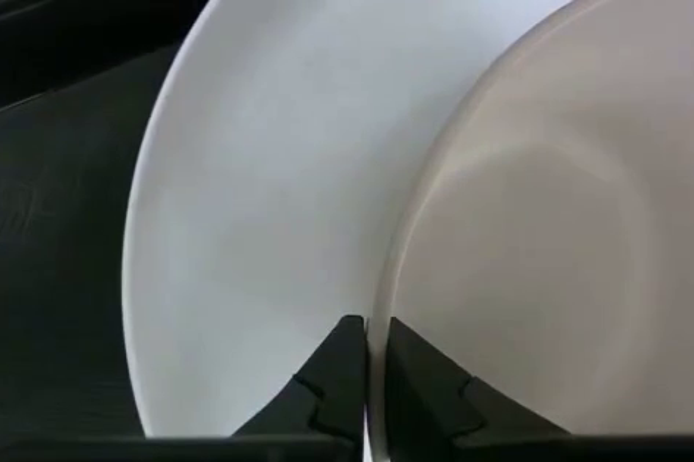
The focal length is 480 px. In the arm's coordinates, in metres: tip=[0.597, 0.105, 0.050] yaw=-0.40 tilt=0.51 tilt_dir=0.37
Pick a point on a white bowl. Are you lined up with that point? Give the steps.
White bowl: pixel (602, 222)
Spot straight below the gripper: (321, 322)
Error right in the picture: about 0.079 m
Error up in the picture: about 0.031 m
Picture right, in the arm's axes = (cos(yaw), sin(yaw)) = (cos(-0.40), sin(-0.40)) = (0.921, -0.389)
Picture up, in the arm's axes = (-sin(yaw), cos(yaw)) = (0.389, 0.921)
Move = error right * picture right + error up * picture up = 0.079 * (0.921, -0.389) + 0.031 * (0.389, 0.921) = (0.085, -0.002) m
Target = tip + move = (0.597, 0.105) + (0.085, -0.002) = (0.682, 0.103) m
Length of the move = sqrt(0.085^2 + (-0.002)^2) = 0.085 m
Lined up (within 0.02 m)? 0.085 >= 0.02, so no
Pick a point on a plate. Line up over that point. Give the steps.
Plate: pixel (264, 189)
Spot straight below the gripper: (321, 322)
Error right in the picture: about -0.020 m
Error up in the picture: about 0.038 m
Picture right, in the arm's axes = (cos(yaw), sin(yaw)) = (cos(-0.40), sin(-0.40)) = (0.921, -0.389)
Picture up, in the arm's axes = (-sin(yaw), cos(yaw)) = (0.389, 0.921)
Move = error right * picture right + error up * picture up = -0.020 * (0.921, -0.389) + 0.038 * (0.389, 0.921) = (-0.004, 0.043) m
Target = tip + move = (0.597, 0.105) + (-0.004, 0.043) = (0.593, 0.148) m
Length of the move = sqrt((-0.004)^2 + 0.043^2) = 0.043 m
Lined up before moving (within 0.02 m)? 0.043 >= 0.02, so no
